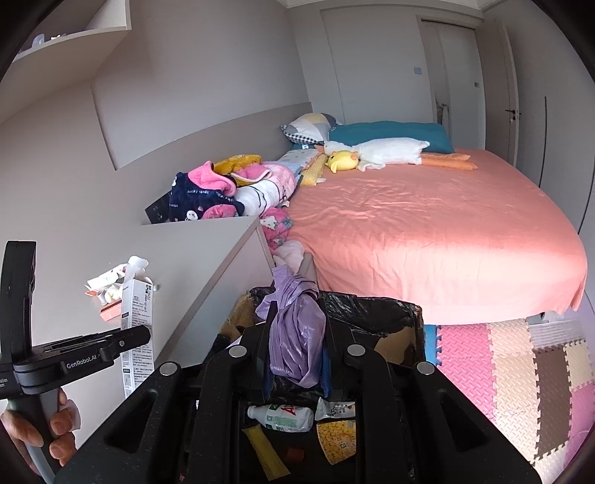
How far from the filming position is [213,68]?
887 millimetres

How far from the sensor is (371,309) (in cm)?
35.2

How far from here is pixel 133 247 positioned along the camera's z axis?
0.527m

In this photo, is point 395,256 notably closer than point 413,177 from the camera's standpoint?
Yes

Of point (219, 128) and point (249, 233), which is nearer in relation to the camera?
point (249, 233)

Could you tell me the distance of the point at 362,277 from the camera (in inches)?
33.41

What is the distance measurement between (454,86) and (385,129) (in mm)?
2741

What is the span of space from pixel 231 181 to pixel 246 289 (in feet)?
1.340

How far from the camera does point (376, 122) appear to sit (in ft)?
5.572

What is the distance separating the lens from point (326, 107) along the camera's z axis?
96.74 inches

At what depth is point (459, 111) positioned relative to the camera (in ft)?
8.494

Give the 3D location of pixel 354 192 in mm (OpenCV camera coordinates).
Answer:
(297, -302, 1143)

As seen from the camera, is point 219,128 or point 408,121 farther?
point 408,121

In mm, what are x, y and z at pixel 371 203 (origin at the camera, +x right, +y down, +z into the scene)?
(345, -216, 1015)

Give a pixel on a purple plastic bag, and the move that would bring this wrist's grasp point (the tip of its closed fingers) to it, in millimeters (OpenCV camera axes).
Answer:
(296,335), offset (-2, 1, -33)

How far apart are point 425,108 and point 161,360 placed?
318.5cm

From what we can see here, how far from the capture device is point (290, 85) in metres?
1.884

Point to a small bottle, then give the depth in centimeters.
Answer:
(283,417), 36.8 centimeters

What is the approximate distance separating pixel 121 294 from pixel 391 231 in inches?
33.67

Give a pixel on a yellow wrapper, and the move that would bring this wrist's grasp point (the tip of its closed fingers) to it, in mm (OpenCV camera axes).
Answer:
[338,439], offset (75, 312, 180)
